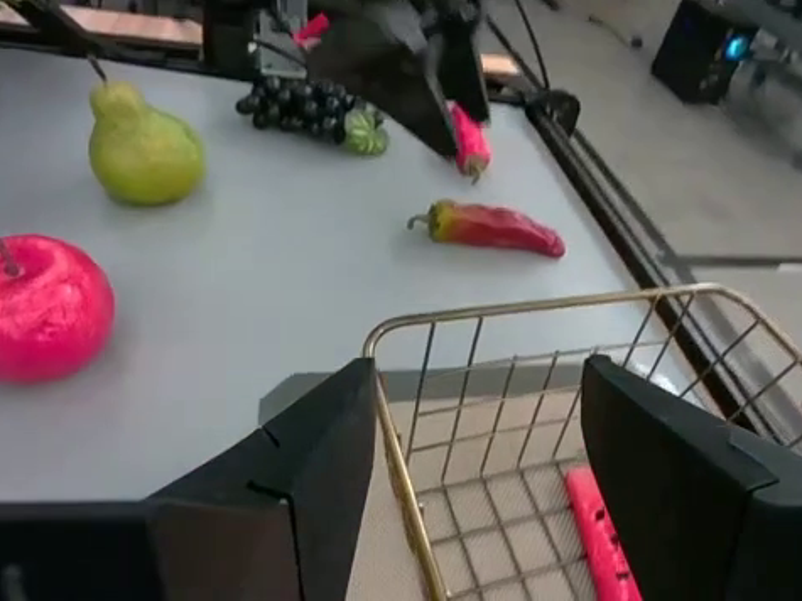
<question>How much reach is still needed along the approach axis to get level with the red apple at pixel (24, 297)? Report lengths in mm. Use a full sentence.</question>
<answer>The axial distance from the jaws to the red apple at pixel (24, 297) is 162mm.</answer>
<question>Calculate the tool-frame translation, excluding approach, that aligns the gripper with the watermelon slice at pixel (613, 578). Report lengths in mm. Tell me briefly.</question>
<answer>Move the gripper 81mm to the right and 184mm down.</answer>
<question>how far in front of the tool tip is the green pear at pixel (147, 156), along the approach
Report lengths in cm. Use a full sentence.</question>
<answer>The gripper's remaining advance to be level with the green pear at pixel (147, 156) is 32.0cm.</answer>
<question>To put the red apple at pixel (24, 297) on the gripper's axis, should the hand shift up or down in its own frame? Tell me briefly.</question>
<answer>The gripper should go down.</answer>
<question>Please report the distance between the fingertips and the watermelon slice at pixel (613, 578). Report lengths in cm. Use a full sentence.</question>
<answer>Right now, the watermelon slice at pixel (613, 578) is 23.5cm from the gripper tips.</answer>
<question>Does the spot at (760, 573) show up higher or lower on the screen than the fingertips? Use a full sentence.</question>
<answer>The spot at (760, 573) is lower in the photo.</answer>
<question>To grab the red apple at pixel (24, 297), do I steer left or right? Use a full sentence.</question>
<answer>The side of the gripper that the red apple at pixel (24, 297) is on is the left.</answer>
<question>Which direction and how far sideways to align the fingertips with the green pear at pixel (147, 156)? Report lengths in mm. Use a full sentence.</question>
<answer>Laterally, the green pear at pixel (147, 156) lies away from the gripper tips by 228mm to the left.</answer>
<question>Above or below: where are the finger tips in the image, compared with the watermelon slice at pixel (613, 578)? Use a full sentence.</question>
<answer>The finger tips appear above the watermelon slice at pixel (613, 578) in the image.</answer>
